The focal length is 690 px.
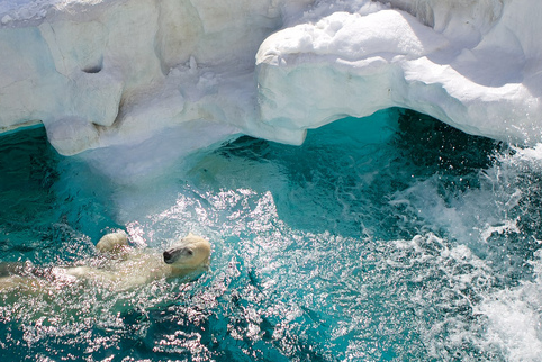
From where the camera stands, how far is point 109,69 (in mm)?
5935

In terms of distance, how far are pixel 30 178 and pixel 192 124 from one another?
5.05 feet

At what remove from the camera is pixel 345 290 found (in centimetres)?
522

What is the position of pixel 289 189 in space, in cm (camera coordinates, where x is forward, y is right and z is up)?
(594, 14, -6)

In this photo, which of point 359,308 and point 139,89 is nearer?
point 359,308

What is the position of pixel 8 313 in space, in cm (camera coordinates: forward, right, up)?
(489, -189, -96)

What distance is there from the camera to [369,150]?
622 cm

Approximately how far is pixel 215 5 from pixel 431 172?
2368mm

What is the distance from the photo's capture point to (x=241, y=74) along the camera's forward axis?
6.42m

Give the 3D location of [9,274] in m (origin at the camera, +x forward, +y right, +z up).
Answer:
(5.03, -1.94, -0.71)

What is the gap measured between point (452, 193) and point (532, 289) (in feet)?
3.13

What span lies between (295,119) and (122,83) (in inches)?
60.5

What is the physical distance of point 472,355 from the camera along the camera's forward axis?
190 inches

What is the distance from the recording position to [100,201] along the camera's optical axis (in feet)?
19.3

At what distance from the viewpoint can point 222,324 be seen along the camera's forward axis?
508 centimetres

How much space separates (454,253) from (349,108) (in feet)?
4.54

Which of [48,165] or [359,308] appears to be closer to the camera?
[359,308]

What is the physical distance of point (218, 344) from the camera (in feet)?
16.3

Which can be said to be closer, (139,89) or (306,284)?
(306,284)

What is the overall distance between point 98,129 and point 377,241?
2529 mm

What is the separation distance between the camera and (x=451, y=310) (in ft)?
16.6
